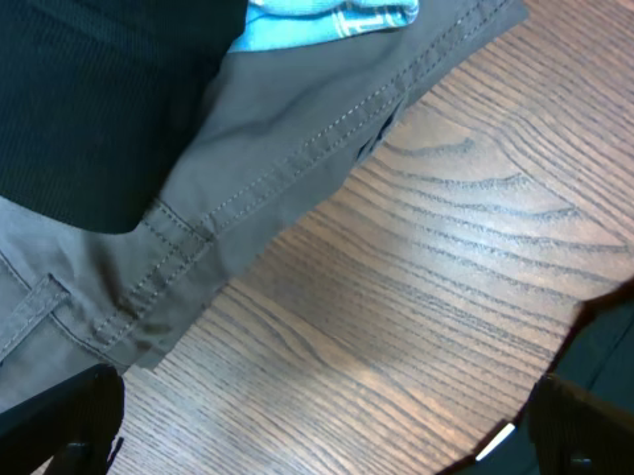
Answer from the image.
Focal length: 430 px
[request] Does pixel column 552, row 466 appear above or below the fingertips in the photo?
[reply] Pixel column 552, row 466 appears below the fingertips in the photo.
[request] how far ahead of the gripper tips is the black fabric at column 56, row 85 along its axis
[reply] 4.7 cm from the fingertips.
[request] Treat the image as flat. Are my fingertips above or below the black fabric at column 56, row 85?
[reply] In the image, the fingertips are below the black fabric at column 56, row 85.
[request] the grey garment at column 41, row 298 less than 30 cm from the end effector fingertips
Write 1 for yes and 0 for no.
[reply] 1
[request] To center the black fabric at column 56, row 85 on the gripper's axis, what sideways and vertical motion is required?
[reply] It's 7.1 cm to the left and 5.9 cm up.
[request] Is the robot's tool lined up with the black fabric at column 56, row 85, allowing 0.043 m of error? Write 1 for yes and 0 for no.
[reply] 0
